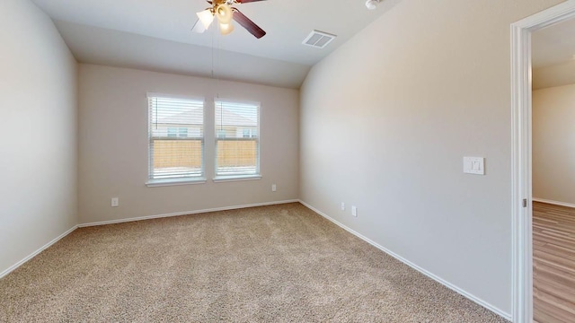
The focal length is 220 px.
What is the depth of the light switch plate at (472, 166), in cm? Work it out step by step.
Edge pixels: (463, 165), (484, 165)
True span ≈ 17.2 cm
Span in pixels = 484 − 463 = 21 px
Distance from the camera = focal length × true span ÷ span in pixels = 220 × 17.2 ÷ 21 = 180.2 cm
